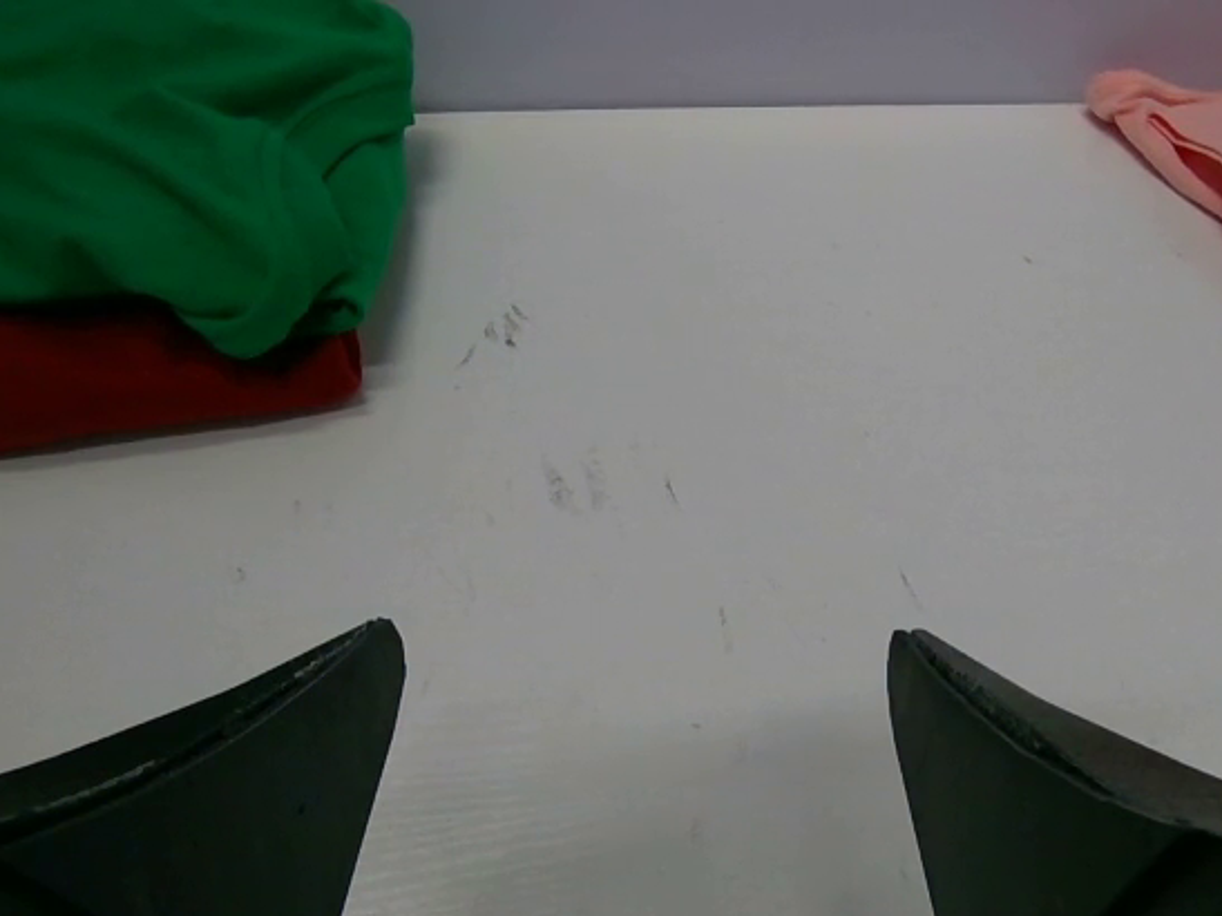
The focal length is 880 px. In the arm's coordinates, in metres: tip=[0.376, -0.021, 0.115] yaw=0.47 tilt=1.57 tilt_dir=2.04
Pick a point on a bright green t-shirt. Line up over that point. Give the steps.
Bright green t-shirt: at (195, 155)
Going straight down, the gripper lands at: (628, 856)
Gap right in the image ≈ -0.156 m
Gap up in the image ≈ 0.201 m
Image right, in the arm's axes = (cos(yaw), sin(yaw)) = (cos(0.47), sin(0.47)) = (0.892, 0.453)
Image up, in the arm's axes = (-sin(yaw), cos(yaw)) = (-0.453, 0.892)
Move = gap right × image right + gap up × image up = -0.156 × (0.892, 0.453) + 0.201 × (-0.453, 0.892) = (-0.230, 0.109) m
Goal = tip + move = (0.376, -0.021) + (-0.230, 0.109) = (0.146, 0.088) m
Distance to move = √((-0.230)² + 0.109²) = 0.255 m
Lined up before the move (within 0.02 m)? 0.255 ≥ 0.02, so no
